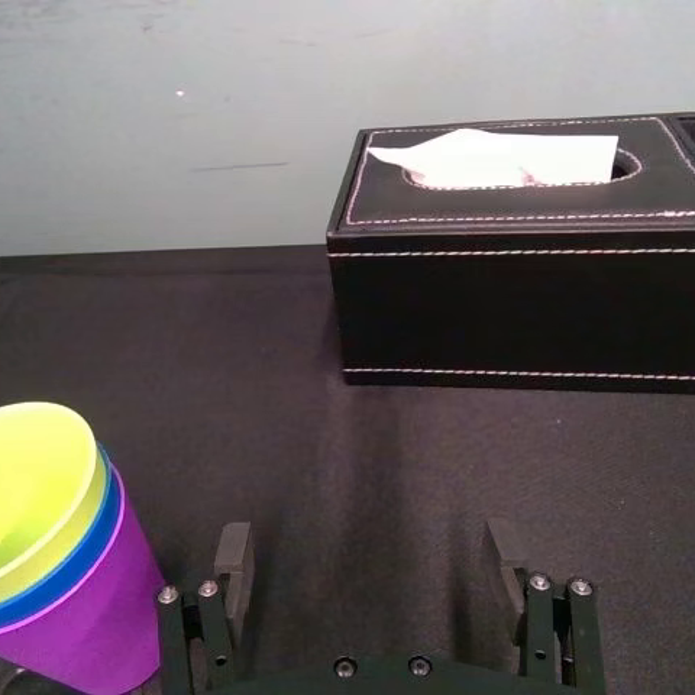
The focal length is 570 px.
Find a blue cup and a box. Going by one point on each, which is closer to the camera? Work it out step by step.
Blue cup: at (70, 571), depth ≈ 15.4 cm
Box: at (642, 281), depth ≈ 24.6 cm
Depths: 15.4 < 24.6
Answer: blue cup
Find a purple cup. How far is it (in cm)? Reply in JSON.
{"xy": [91, 640], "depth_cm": 17.2}
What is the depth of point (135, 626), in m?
0.189
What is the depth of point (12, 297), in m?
0.432
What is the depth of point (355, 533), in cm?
25.2
